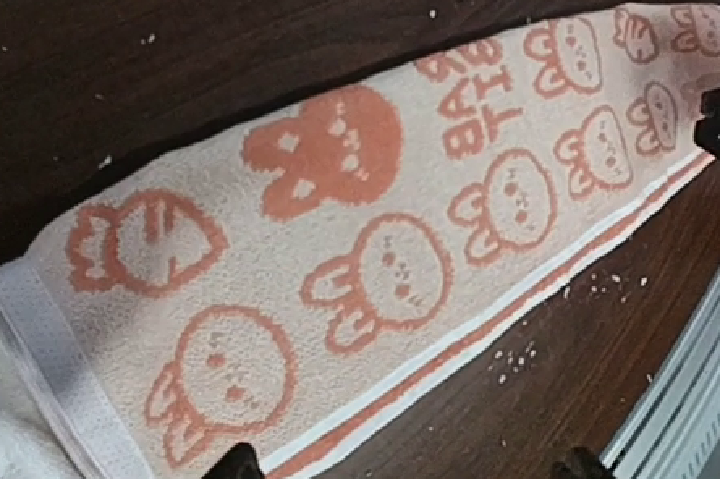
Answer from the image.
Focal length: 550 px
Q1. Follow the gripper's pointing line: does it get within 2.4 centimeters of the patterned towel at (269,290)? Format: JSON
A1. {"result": false}

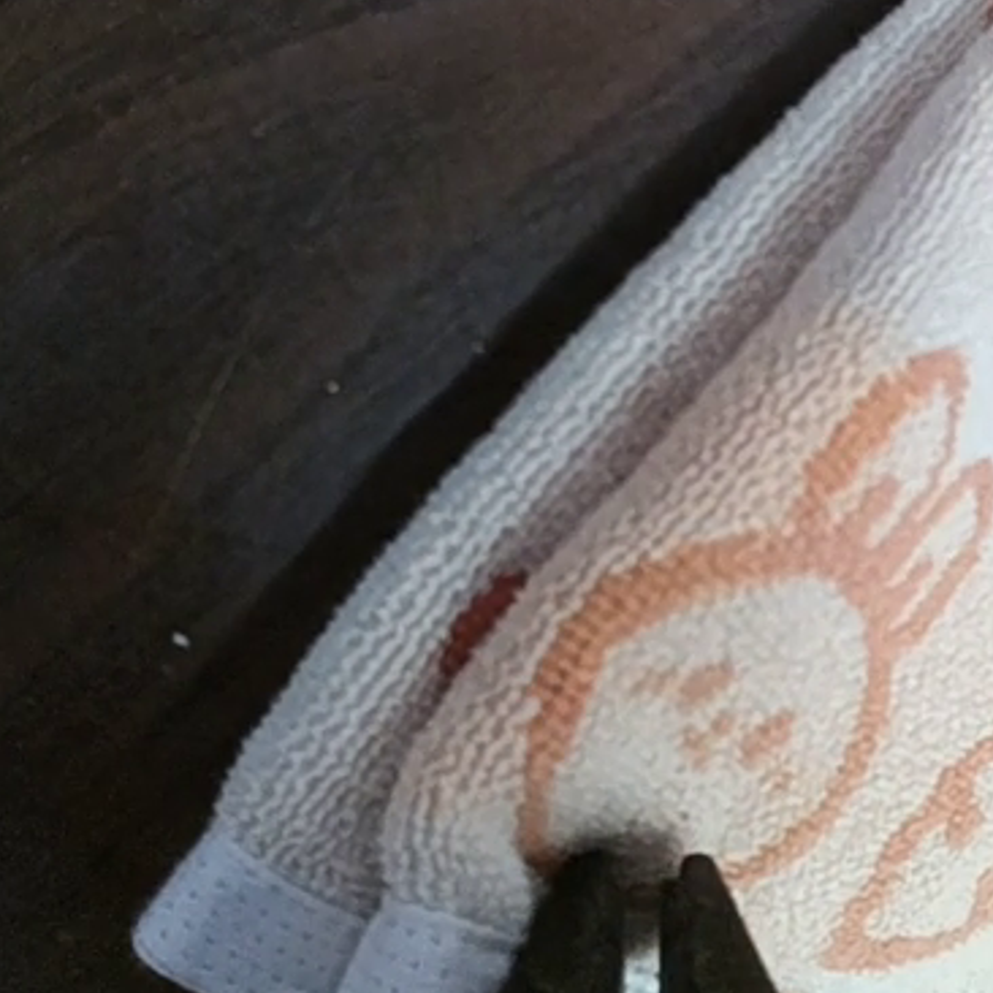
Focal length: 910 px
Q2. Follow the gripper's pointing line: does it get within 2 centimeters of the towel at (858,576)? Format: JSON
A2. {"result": false}

